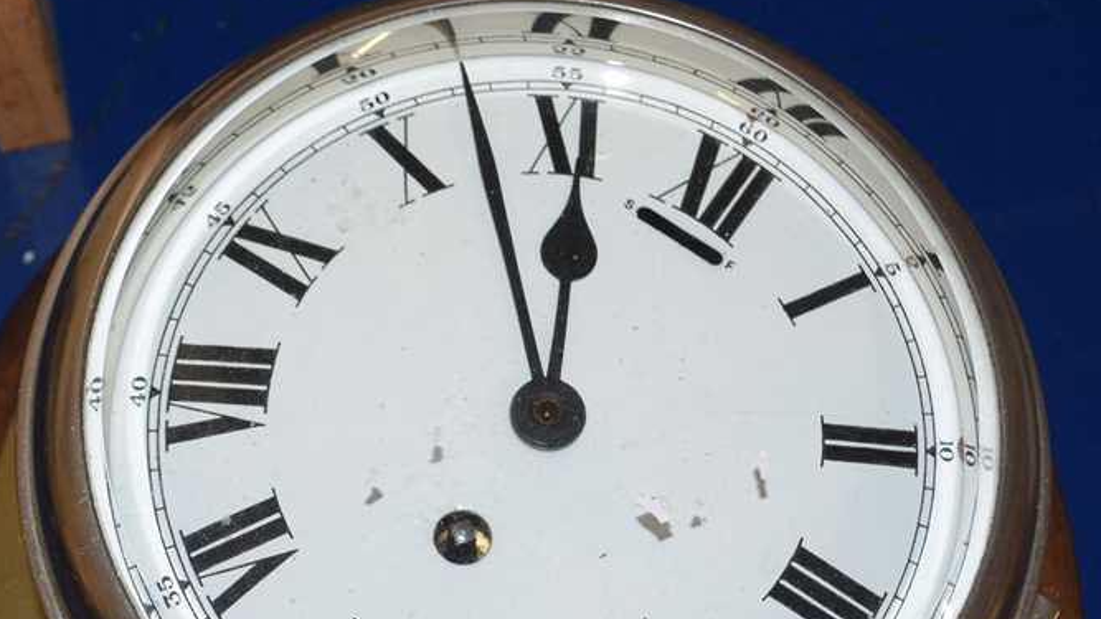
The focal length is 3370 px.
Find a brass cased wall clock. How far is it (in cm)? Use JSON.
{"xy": [504, 585], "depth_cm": 67.3}
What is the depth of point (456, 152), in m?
0.711
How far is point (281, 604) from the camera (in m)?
0.671
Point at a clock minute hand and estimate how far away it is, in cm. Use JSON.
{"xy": [500, 226], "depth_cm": 70.4}
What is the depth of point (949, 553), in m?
0.680
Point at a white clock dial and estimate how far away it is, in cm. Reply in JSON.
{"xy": [540, 415], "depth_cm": 68.2}
